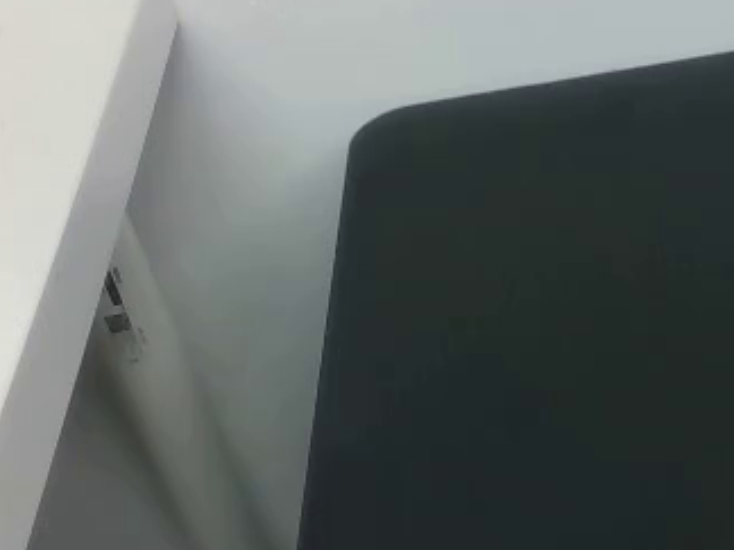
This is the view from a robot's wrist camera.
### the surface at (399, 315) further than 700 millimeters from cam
no

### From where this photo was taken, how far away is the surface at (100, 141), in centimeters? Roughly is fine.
around 56 centimeters

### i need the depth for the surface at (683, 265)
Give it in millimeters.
around 522 millimeters

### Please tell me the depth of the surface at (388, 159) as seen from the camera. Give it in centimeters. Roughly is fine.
around 63 centimeters

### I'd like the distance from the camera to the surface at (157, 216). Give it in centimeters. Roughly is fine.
around 70 centimeters

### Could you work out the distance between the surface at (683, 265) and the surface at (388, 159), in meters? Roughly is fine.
around 0.16 meters

